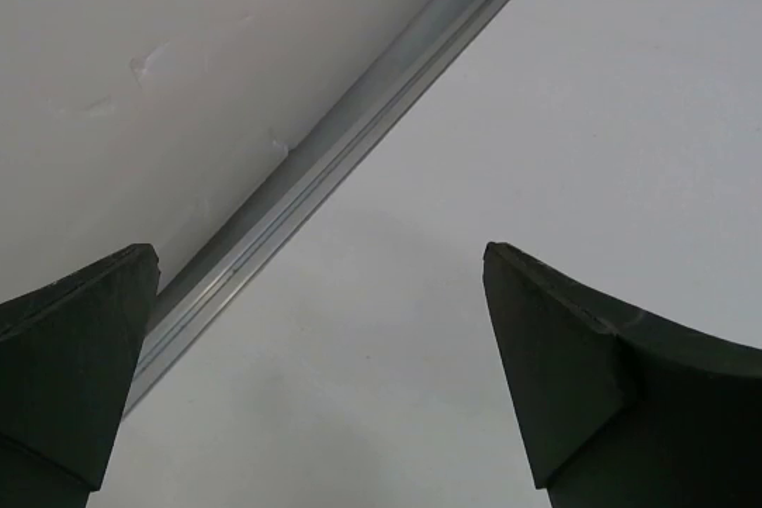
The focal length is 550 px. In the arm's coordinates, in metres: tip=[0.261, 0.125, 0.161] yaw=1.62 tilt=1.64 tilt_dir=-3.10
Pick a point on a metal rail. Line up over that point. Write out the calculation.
Metal rail: at (347, 151)
Where the gripper would land: (377, 445)
Gap right in the image: about -0.012 m
Gap up in the image: about 0.205 m
Image right, in the arm's axes = (cos(yaw), sin(yaw)) = (cos(1.62), sin(1.62)) = (-0.049, 0.999)
Image up, in the arm's axes = (-sin(yaw), cos(yaw)) = (-0.999, -0.049)
Move = gap right * image right + gap up * image up = -0.012 * (-0.049, 0.999) + 0.205 * (-0.999, -0.049) = (-0.204, -0.022) m
New position = tip + move = (0.261, 0.125) + (-0.204, -0.022) = (0.057, 0.103) m
Length of the move = sqrt((-0.204)^2 + (-0.022)^2) = 0.205 m
Lined up to begin with (within 0.02 m)? 0.205 >= 0.02, so no
